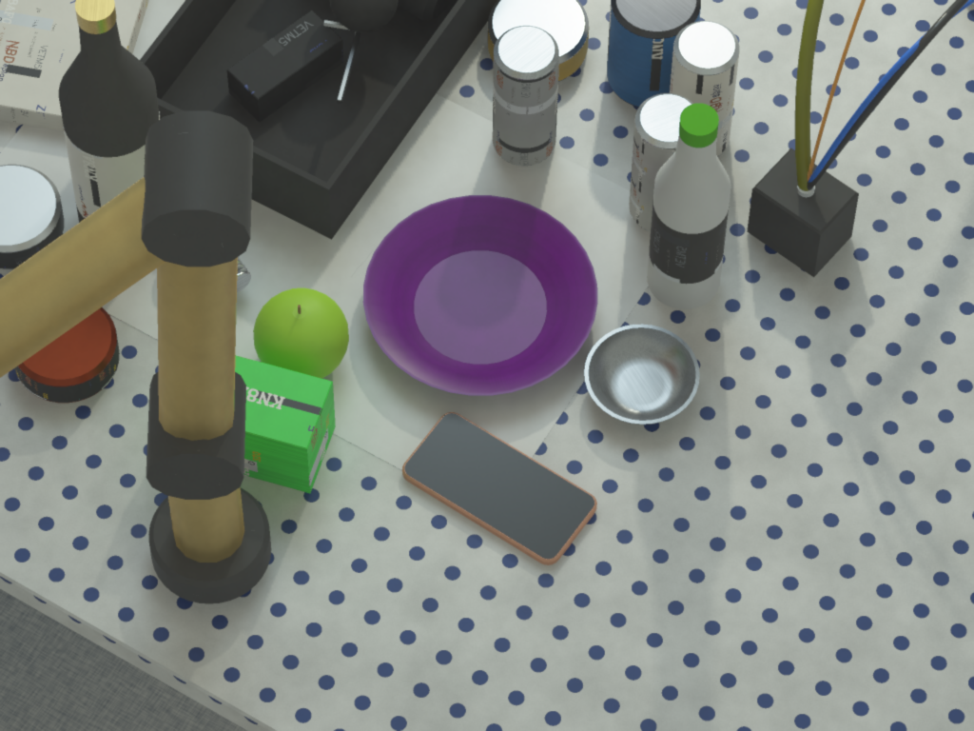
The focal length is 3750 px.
- 2 m: is the surface at [924, 461] farther than that from the camera? Write 1 for yes and 0 for no.
- 1
- Depth estimate for the bottle seen at [105, 109], please. Tell me briefly.
- Close to 2.90 m.
- How far from the camera would you say the surface at [484, 218] is? Tell me briefly.
- It's 3.07 m away.
- Which is farther from the spot the photo was taken from, the can seen at [708, 70] or the surface at [158, 686]? Tell me briefly.
- The surface at [158, 686] lies farther out.
- Depth reading at the surface at [691, 167]? Tell me briefly.
- Estimated at 2.89 m.
- Checking: how far is the bowl seen at [642, 374] from my camera right now? Tell me briefly.
- Estimated at 3.01 m.
- Is the surface at [964, 344] more distant from the camera than 2 m? Write 1 for yes and 0 for no.
- 1
